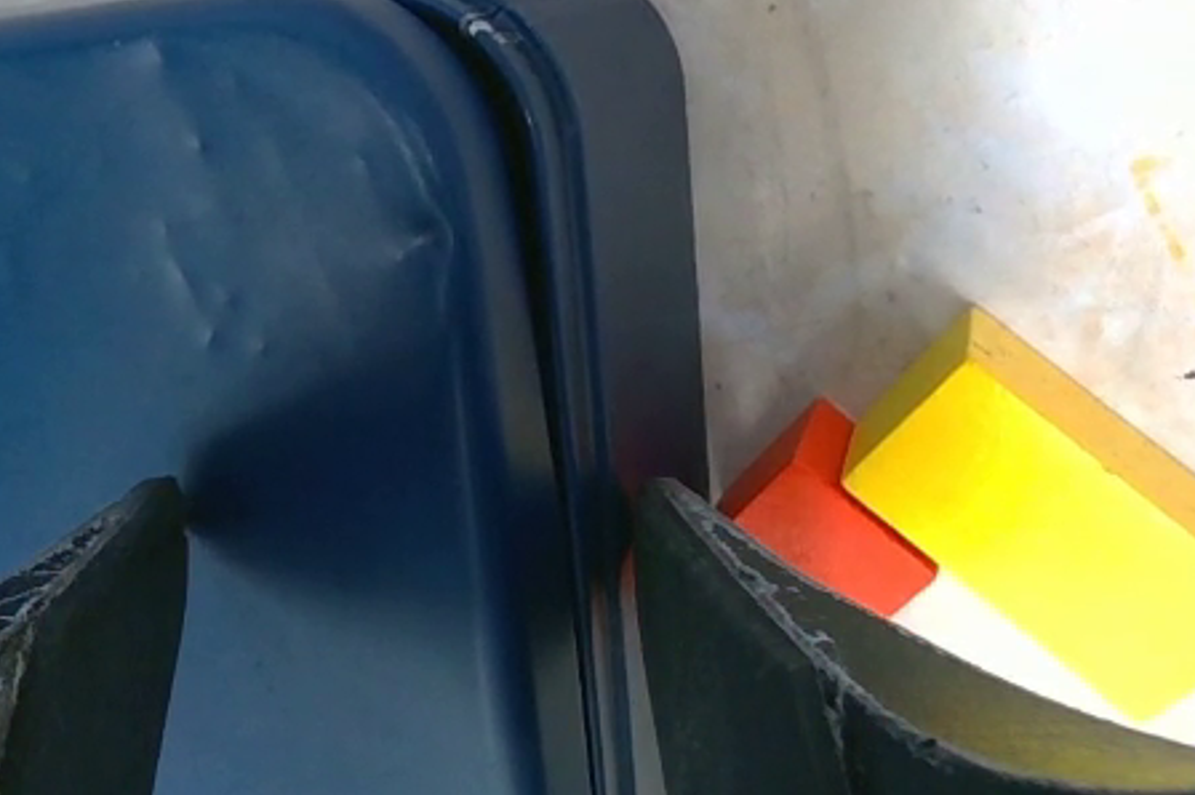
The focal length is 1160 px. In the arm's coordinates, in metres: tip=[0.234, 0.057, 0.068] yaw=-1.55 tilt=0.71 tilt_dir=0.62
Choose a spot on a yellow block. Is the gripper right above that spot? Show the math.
Yellow block: pixel (1057, 510)
Where the gripper would land: (410, 497)
Error right in the image ~ 0.076 m
Error up in the image ~ -0.001 m
Image right, in the arm's axes = (cos(yaw), sin(yaw)) = (cos(-1.55), sin(-1.55)) = (0.021, -1.000)
Image up, in the arm's axes = (-sin(yaw), cos(yaw)) = (1.000, 0.021)
Move = error right * image right + error up * image up = 0.076 * (0.021, -1.000) + (-0.001) * (1.000, 0.021) = (0.001, -0.076) m
Goal = tip + move = (0.234, 0.057) + (0.001, -0.076) = (0.235, -0.019) m
Distance to move = sqrt(0.001**2 + (-0.076)**2) = 0.076 m
Lined up (within 0.02 m)? 0.076 >= 0.02, so no
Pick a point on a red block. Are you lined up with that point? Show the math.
Red block: pixel (790, 502)
Where the gripper would land: (410, 497)
Error right in the image ~ 0.043 m
Error up in the image ~ -0.006 m
Image right, in the arm's axes = (cos(yaw), sin(yaw)) = (cos(-1.55), sin(-1.55)) = (0.021, -1.000)
Image up, in the arm's axes = (-sin(yaw), cos(yaw)) = (1.000, 0.021)
Move = error right * image right + error up * image up = 0.043 * (0.021, -1.000) + (-0.006) * (1.000, 0.021) = (-0.005, -0.043) m
Goal = tip + move = (0.234, 0.057) + (-0.005, -0.043) = (0.229, 0.014) m
Distance to move = sqrt((-0.005)**2 + (-0.043)**2) = 0.043 m
Lined up (within 0.02 m)? 0.043 >= 0.02, so no
